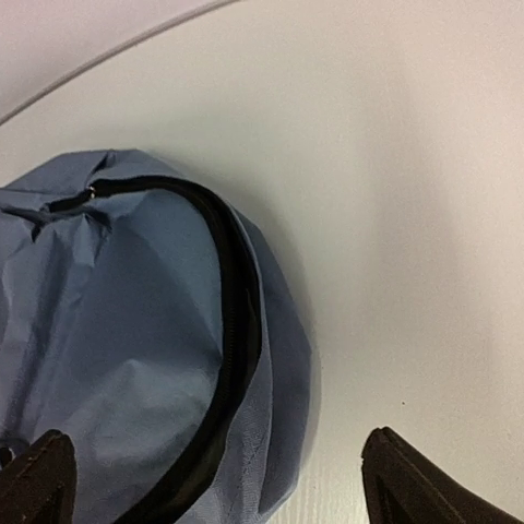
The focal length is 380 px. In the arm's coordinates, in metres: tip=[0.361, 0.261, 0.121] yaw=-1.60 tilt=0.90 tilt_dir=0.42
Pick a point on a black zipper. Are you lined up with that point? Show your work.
Black zipper: pixel (242, 328)
Spot straight below the gripper: (334, 411)
Error right in the image ~ -0.029 m
Error up in the image ~ 0.045 m
Image right, in the arm's axes = (cos(yaw), sin(yaw)) = (cos(-1.60), sin(-1.60)) = (-0.029, -1.000)
Image up, in the arm's axes = (-sin(yaw), cos(yaw)) = (1.000, -0.029)
Move = error right * image right + error up * image up = -0.029 * (-0.029, -1.000) + 0.045 * (1.000, -0.029) = (0.046, 0.028) m
New position = tip + move = (0.361, 0.261) + (0.046, 0.028) = (0.407, 0.289) m
Distance to move = sqrt(0.046**2 + 0.028**2) = 0.054 m
Lined up (within 0.02 m)? 0.054 >= 0.02, so no
